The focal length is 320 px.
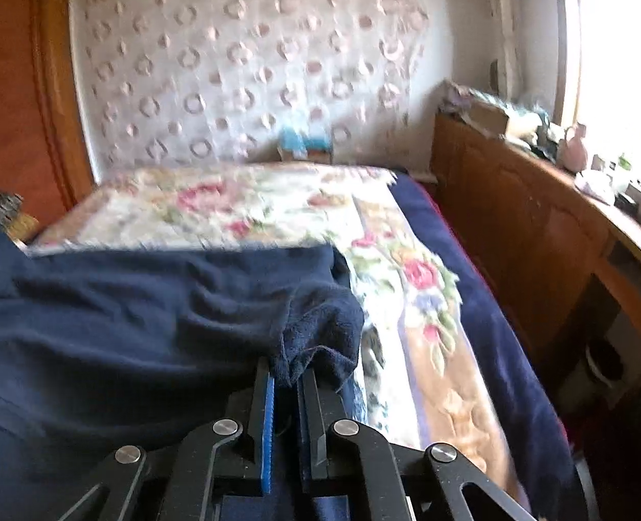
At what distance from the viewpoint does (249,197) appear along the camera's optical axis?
45.50 inches

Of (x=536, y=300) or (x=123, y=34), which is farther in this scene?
(x=123, y=34)

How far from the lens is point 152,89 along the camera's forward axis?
1657mm

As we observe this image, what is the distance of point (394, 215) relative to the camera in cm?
111.4

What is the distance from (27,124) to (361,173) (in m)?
1.43

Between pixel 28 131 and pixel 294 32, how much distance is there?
1525 millimetres

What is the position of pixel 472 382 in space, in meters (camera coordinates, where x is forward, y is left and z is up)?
(0.559, -0.310, -0.233)

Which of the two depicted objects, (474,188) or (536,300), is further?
(474,188)

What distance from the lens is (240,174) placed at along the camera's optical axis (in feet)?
4.43

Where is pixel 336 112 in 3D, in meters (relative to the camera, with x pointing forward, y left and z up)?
(1.896, -0.120, 0.936)

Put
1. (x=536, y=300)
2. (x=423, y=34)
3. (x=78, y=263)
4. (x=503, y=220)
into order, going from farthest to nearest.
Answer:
(x=423, y=34)
(x=503, y=220)
(x=536, y=300)
(x=78, y=263)

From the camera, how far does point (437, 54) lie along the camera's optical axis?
1.70m

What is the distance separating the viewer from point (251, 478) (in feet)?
0.19

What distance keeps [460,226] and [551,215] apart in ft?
2.33

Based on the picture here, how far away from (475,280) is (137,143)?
6.982 feet

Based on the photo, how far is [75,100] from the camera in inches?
59.27

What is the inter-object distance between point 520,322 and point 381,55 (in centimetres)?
166.6

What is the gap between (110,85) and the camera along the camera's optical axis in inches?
61.66

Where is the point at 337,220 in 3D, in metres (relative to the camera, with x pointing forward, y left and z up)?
(1.044, -0.057, 0.129)

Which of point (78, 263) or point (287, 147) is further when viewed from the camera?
point (287, 147)

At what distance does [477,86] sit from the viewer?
5.950ft

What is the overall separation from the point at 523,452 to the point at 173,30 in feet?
7.84

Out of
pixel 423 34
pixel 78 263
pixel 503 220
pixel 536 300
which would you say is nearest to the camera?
pixel 78 263
